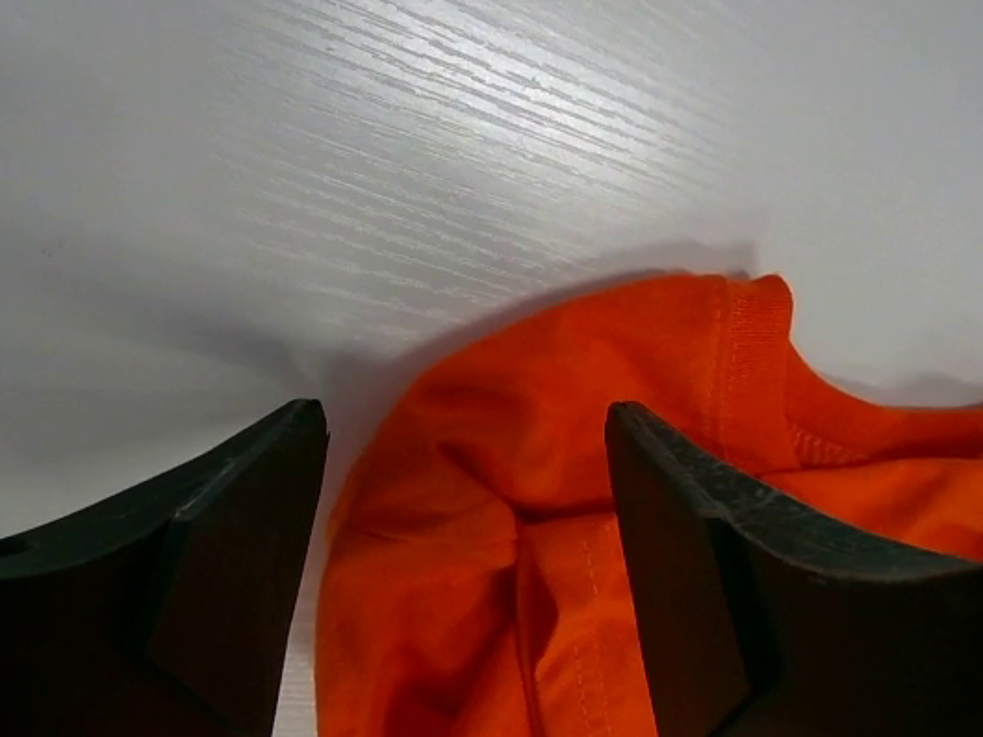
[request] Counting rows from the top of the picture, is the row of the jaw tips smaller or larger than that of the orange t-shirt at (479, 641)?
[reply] Smaller.
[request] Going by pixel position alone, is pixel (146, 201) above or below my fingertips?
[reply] Above.
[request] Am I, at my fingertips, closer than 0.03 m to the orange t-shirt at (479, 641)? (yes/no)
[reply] No.
